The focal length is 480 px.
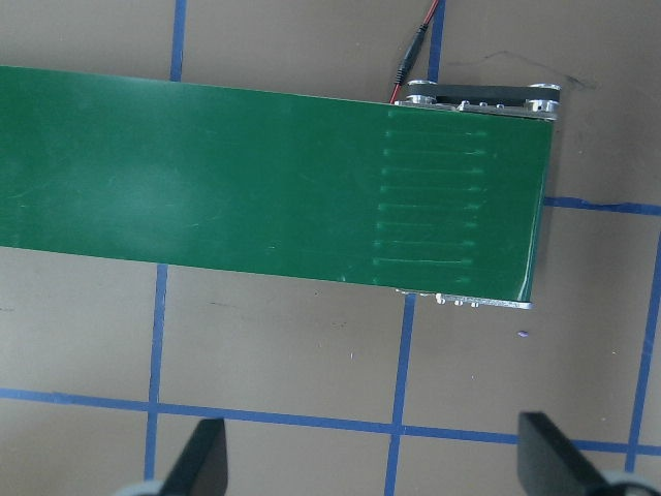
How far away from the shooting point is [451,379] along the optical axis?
47.2cm

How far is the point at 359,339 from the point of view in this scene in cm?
46.9

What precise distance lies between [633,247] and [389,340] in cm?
25.2

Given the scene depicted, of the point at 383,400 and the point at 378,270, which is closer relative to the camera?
the point at 378,270

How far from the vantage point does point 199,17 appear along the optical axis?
44.6 cm

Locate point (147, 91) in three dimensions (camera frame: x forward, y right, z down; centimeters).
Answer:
(38.5, -15.1, -12.6)

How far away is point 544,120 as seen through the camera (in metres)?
0.39

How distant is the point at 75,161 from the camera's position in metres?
0.39

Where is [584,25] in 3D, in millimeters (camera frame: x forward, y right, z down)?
(444, 233, -208)

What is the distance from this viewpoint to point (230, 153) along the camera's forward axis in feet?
1.27

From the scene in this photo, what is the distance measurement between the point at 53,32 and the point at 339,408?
45.3 cm

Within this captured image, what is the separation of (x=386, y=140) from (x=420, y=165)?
1.37 inches

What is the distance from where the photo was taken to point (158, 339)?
18.56 inches

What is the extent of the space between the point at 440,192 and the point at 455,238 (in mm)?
39

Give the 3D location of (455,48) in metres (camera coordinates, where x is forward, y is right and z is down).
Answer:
(0.447, 0.114, -0.187)

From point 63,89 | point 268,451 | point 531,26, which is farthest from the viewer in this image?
point 268,451

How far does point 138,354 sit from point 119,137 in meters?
0.21

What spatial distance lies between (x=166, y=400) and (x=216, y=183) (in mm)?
233

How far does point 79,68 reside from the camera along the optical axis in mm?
450

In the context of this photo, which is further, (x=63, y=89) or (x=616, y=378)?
(x=616, y=378)

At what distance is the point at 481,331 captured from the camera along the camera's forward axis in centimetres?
46.8

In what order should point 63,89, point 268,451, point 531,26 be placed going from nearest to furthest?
point 63,89 < point 531,26 < point 268,451

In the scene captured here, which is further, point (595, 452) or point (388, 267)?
point (595, 452)
